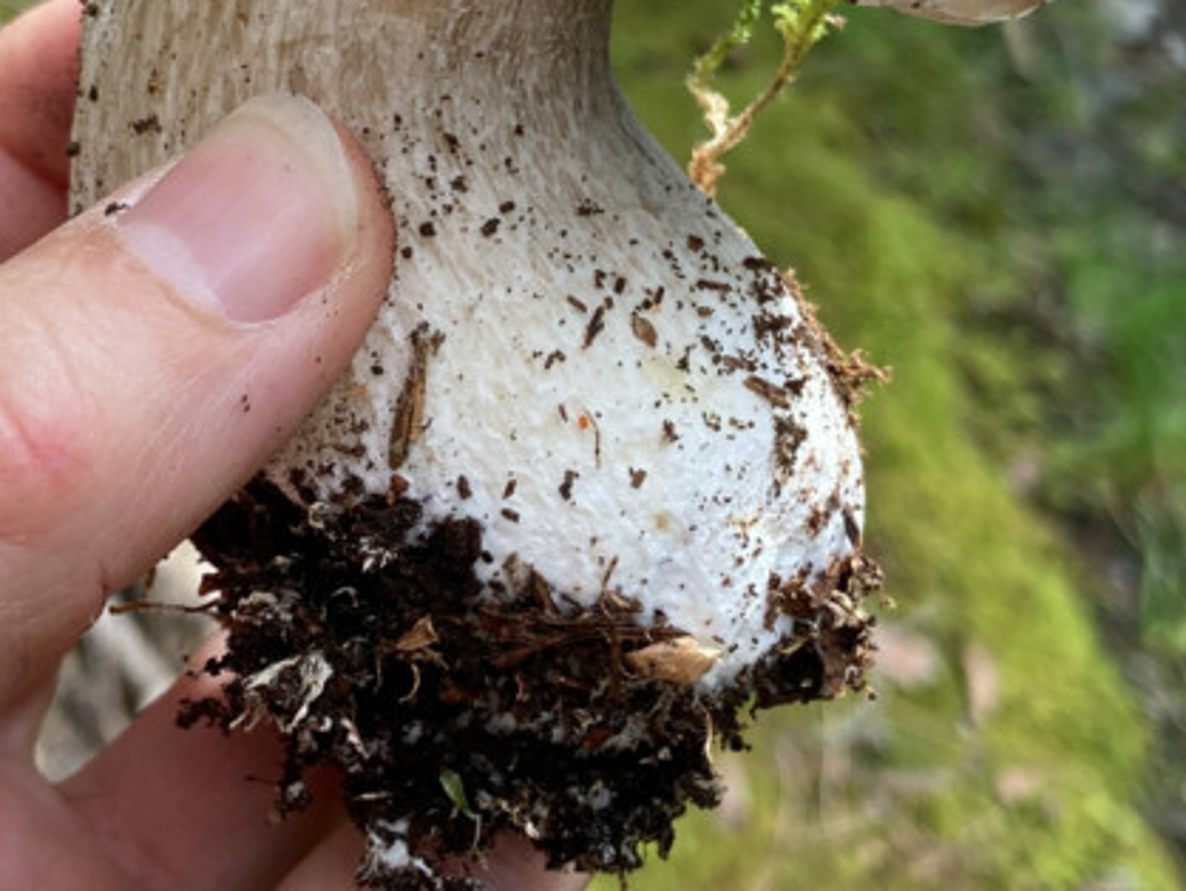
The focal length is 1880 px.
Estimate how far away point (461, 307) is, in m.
0.153
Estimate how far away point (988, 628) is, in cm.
26.0
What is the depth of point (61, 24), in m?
0.207
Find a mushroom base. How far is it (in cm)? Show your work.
Position in the image: (478, 685)
Opposite edges: (228, 639), (858, 685)
Size in the image = √((858 − 228)² + (685 − 639)²) = 632 px
Actual size ≈ 5.2 cm
Depth = focal length × actual size ÷ size in the image = 1880 × 5.2 ÷ 632 = 15.5 cm
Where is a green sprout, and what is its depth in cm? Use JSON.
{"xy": [793, 58], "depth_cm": 17.8}
